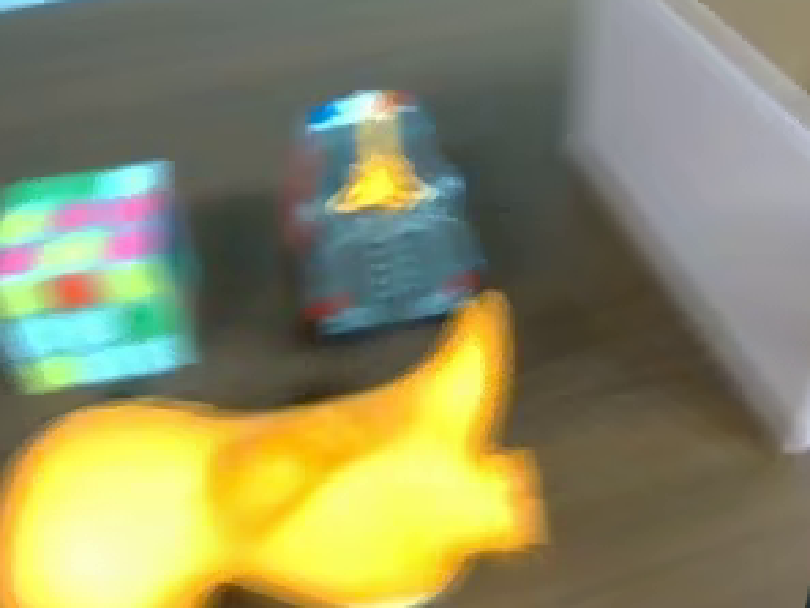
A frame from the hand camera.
Starting your eye at the coloured cube at (x=85, y=274) in the image and moving it to the orange toy, does your gaze move right or left? Right
If someone pokes the right side of the coloured cube at (x=85, y=274) from the camera's perspective, does it slide farther or closer with respect to the toy car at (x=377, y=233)? Farther
